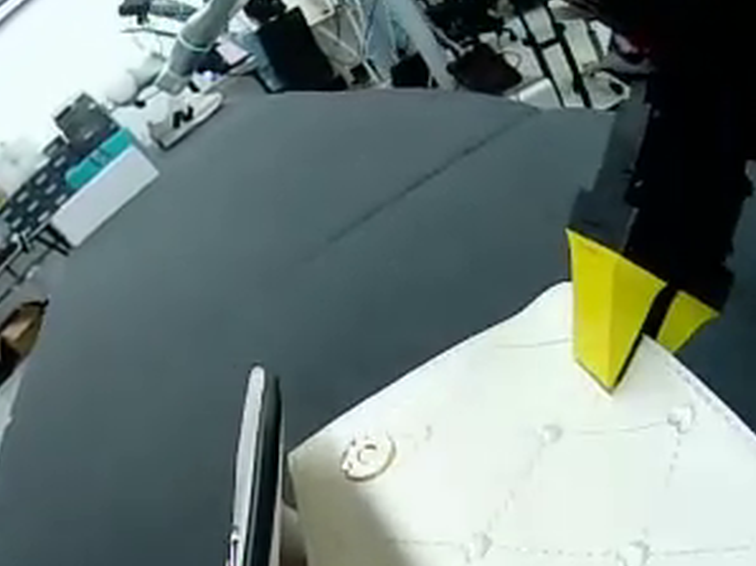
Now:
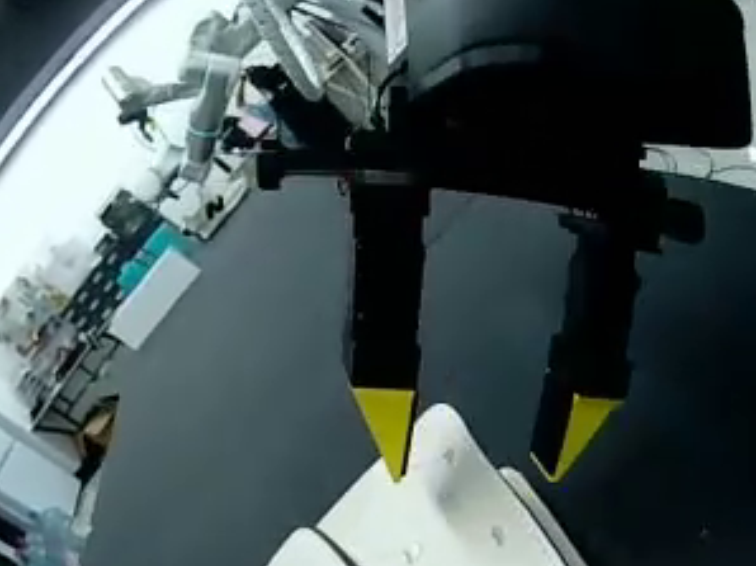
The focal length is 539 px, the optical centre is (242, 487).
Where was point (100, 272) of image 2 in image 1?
[44, 174]
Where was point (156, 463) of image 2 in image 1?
[95, 347]
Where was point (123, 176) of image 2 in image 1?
[88, 81]
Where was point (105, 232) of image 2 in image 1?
[57, 134]
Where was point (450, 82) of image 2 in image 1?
on the gripper
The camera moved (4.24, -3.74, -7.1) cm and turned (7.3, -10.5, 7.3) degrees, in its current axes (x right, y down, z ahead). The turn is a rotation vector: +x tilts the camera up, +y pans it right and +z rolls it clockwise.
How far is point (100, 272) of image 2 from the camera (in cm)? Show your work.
Same point in image 1: (44, 174)
Lens distortion: too large to triangulate
Depth by eye: about 490.1 cm
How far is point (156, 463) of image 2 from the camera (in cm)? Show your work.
Same point in image 1: (95, 347)
Lens distortion: too large to triangulate
Depth by eye: about 72.6 cm
